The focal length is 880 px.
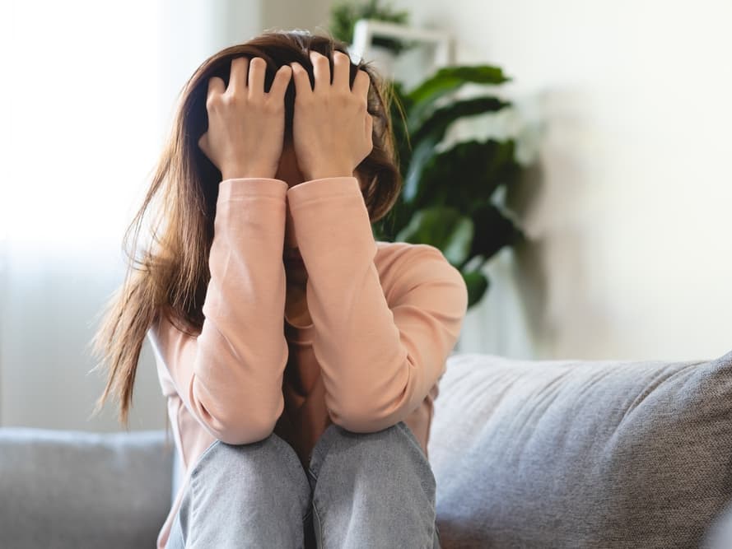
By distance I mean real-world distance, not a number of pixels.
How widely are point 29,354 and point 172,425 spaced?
1.21 m

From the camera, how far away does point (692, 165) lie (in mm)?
1486

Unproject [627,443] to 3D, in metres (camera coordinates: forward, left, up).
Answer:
(0.93, -0.28, -0.18)

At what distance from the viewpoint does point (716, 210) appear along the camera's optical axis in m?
1.44

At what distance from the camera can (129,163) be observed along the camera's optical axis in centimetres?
227

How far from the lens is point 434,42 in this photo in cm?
234

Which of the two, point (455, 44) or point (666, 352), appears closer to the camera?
point (666, 352)

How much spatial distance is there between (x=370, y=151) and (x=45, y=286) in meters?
1.40

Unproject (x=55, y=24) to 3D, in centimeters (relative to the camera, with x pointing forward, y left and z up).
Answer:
(218, 78, 62)

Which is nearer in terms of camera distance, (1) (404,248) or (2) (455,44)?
(1) (404,248)

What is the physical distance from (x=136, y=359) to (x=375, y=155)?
1.34ft

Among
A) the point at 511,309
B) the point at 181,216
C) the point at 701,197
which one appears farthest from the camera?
the point at 511,309

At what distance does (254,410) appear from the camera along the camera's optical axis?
881 millimetres

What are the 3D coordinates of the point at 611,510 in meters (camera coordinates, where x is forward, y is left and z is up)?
(0.92, -0.26, -0.25)

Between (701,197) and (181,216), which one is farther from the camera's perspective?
(701,197)

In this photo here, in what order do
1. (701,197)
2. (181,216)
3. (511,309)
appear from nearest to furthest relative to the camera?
(181,216)
(701,197)
(511,309)

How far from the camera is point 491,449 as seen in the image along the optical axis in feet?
3.74

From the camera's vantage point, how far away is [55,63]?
2.18m

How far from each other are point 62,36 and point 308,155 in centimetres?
147

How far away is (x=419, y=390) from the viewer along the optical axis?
37.0 inches

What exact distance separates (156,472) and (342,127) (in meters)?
0.76

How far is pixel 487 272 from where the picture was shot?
2.14m

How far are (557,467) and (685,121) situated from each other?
2.51 ft
